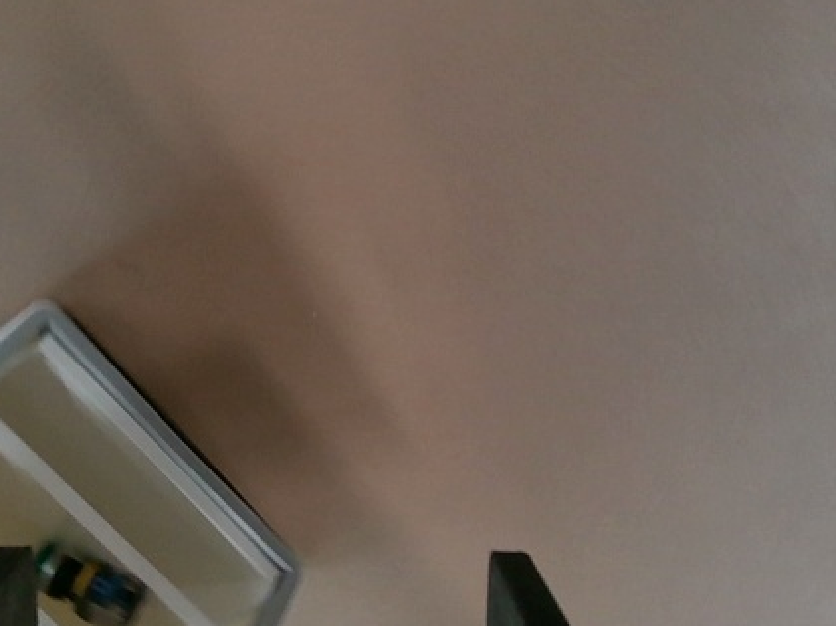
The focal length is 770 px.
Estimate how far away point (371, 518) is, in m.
0.51
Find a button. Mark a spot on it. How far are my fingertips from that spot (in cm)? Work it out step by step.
Where the fingertips would meet: at (261, 591), depth: about 16.4 cm
Button: at (92, 587), depth: about 50.6 cm
Ahead = object depth - fingertip depth = 50.6 - 16.4 = 34.2 cm
Right of the fingertips: about -13.4 cm
Down from the fingertips: about 12.7 cm
Total distance = sqrt(ahead^2 + right^2 + down^2) = sqrt(34.2^2 + (-13.4)^2 + 12.7^2) = 38.9 cm
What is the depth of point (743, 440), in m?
0.35
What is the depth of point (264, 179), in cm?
37.6
